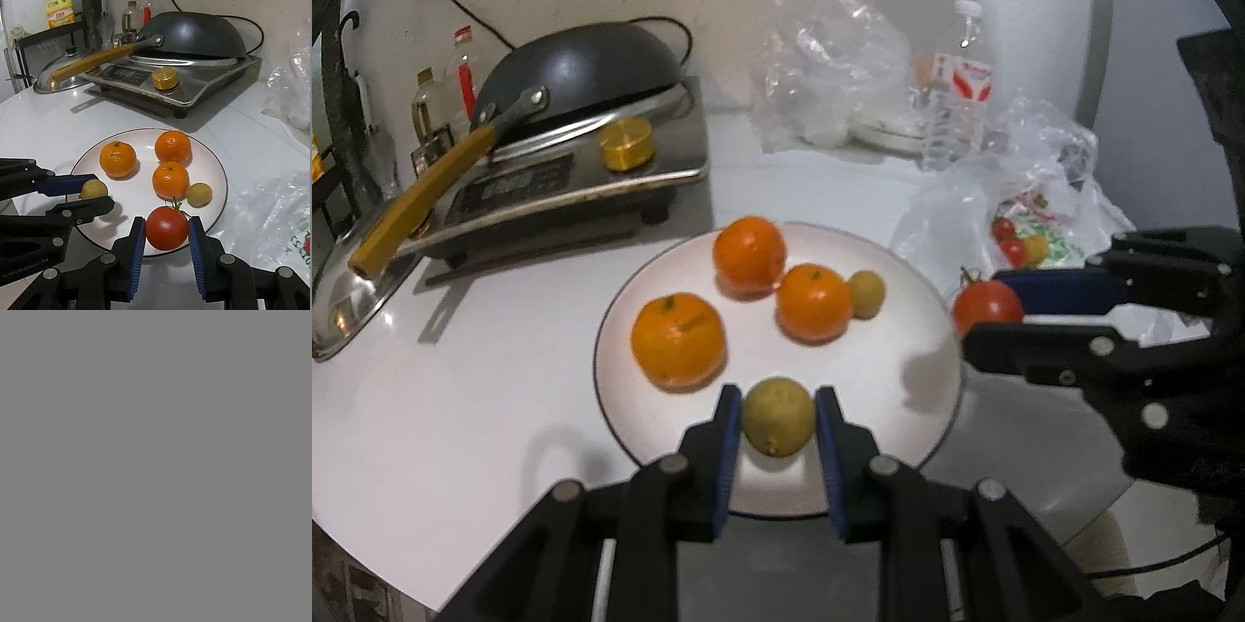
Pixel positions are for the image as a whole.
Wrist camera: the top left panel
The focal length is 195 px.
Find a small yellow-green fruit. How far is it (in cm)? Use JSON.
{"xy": [198, 195], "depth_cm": 19.7}
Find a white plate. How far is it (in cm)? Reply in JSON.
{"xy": [210, 160], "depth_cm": 23.0}
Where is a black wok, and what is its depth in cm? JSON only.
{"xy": [195, 35], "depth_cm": 34.4}
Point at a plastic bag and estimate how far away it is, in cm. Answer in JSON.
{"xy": [285, 216], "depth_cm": 15.7}
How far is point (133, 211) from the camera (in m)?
0.20
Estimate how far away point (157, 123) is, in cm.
33.5
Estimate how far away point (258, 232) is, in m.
0.15
